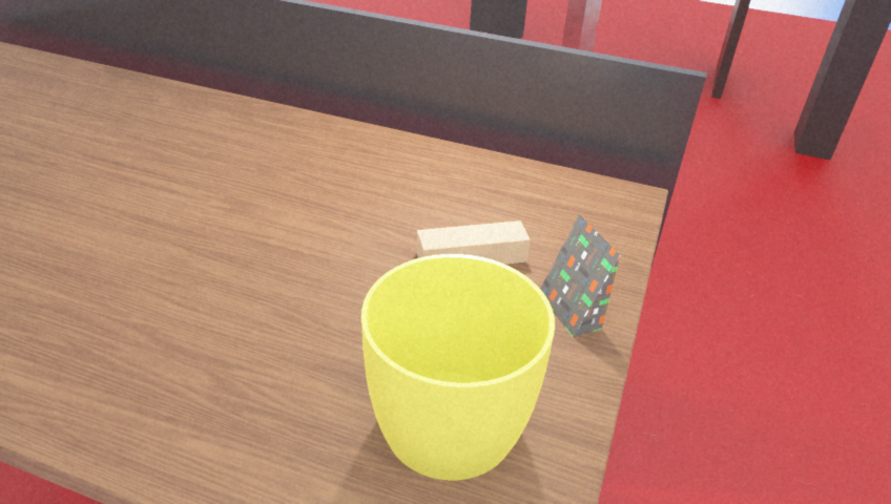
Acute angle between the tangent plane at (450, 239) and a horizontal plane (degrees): 0
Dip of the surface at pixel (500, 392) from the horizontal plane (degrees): 90
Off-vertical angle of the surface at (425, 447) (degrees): 8
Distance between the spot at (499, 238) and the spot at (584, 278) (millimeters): 148
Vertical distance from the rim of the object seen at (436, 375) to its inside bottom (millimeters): 156
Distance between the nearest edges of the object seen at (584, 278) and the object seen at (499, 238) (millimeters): 64
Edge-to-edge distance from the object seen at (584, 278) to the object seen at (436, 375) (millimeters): 132
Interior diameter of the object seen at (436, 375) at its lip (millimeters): 173
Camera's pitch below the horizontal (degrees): 38
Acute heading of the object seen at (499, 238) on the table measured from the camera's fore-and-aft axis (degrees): 76
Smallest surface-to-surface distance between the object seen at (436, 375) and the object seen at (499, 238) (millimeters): 173
